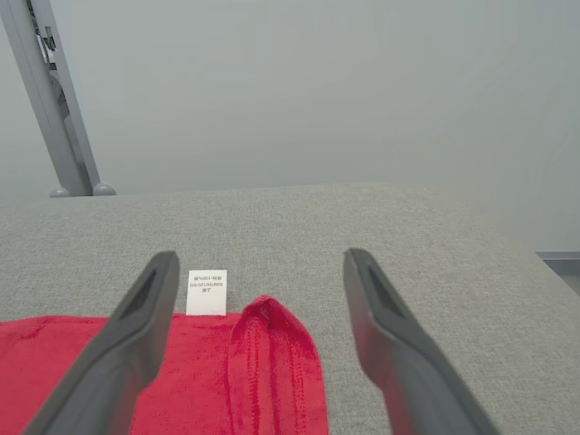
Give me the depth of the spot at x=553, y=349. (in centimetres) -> 26.8 centimetres.
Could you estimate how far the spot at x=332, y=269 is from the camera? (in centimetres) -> 31.0 centimetres or so.
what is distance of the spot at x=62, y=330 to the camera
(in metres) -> Looks like 0.236 metres.
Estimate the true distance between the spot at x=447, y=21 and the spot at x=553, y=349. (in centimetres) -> Around 50.0 centimetres, point to point.
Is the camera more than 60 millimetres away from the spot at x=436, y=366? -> yes
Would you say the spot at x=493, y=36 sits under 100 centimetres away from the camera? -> yes
